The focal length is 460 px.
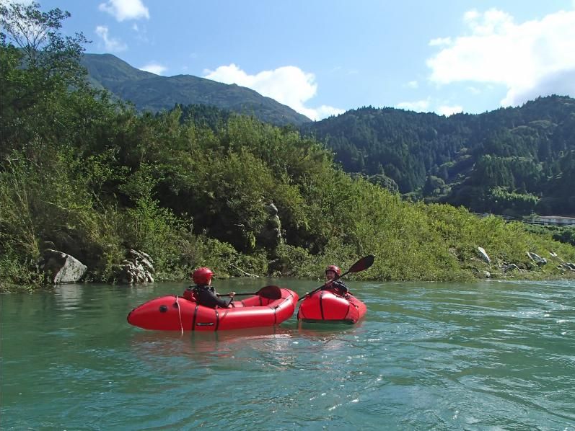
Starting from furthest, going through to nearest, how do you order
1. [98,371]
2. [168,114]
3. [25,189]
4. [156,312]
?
[168,114], [25,189], [156,312], [98,371]

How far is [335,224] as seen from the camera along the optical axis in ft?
63.8

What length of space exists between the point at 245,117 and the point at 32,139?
9.52m

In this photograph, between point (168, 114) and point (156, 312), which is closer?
point (156, 312)

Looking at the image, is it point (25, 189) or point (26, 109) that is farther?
point (26, 109)

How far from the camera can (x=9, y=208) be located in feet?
41.6

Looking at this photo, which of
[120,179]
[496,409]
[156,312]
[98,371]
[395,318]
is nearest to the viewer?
[496,409]

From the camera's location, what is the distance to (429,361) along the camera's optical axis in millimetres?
5771

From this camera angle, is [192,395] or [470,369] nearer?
[192,395]

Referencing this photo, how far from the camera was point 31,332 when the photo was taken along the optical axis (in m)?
6.90

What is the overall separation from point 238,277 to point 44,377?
10.7 meters

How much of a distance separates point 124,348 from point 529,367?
522cm

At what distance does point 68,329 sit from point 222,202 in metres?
11.1

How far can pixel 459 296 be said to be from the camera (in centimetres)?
1179

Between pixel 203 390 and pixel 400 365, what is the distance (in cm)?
242

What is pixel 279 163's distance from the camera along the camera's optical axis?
20843mm

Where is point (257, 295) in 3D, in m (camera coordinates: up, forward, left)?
(-1.51, 8.60, 0.56)

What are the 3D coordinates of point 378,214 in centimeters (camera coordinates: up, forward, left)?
(5, 2005, -398)

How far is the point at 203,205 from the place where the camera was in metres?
18.1

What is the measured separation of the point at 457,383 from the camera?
4955 millimetres

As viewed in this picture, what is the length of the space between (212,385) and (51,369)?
1956 mm

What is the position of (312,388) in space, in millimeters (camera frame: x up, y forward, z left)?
(-1794, 4754, -262)

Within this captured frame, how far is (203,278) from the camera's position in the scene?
7.39 meters
